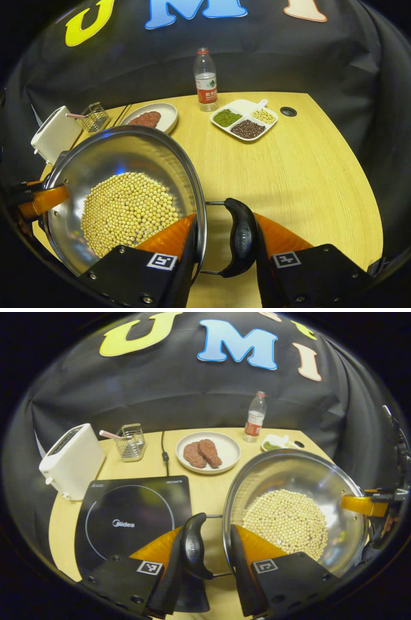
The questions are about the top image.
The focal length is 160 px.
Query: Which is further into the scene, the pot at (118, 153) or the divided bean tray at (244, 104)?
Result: The divided bean tray
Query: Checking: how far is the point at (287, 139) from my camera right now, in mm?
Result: 346 mm
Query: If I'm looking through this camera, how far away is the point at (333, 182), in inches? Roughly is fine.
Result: 10 in
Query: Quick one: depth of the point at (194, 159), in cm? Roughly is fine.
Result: 36 cm
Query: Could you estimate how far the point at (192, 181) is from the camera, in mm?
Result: 136 mm
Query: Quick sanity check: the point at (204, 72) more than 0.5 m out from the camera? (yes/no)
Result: No
